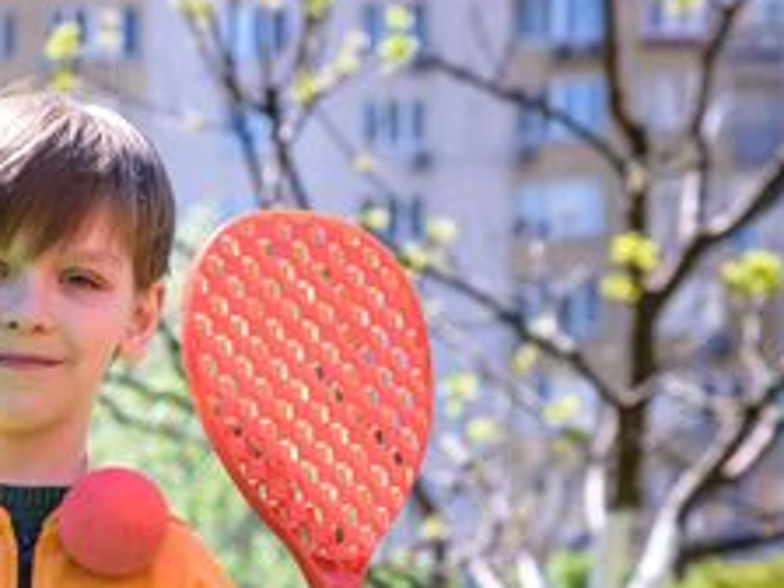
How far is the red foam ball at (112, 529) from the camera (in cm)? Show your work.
Edge pixels: (55, 522), (170, 522)
Actual size ≈ 10.5 cm
Apparent size = 170 - 55 = 115 px
Focal length ≈ 2150 px
Depth = focal length × actual size / apparent size = 2150 × 10.5 / 115 = 196.3 cm
